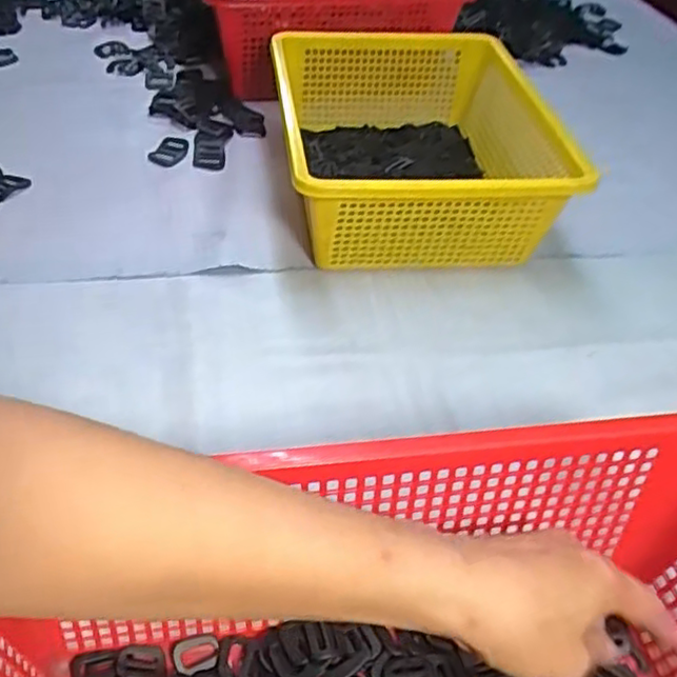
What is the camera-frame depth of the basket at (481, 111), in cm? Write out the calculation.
Edge pixels: (287, 159), (591, 161)
Physical span parallel to the image plane ≈ 29.3 cm
Apparent span = √((591 - 287)² + (161 - 159)²) = 304 px
Focal length ≈ 700 px
Depth = focal length × physical span / apparent span = 700 × 29.3 / 304 = 67.5 cm
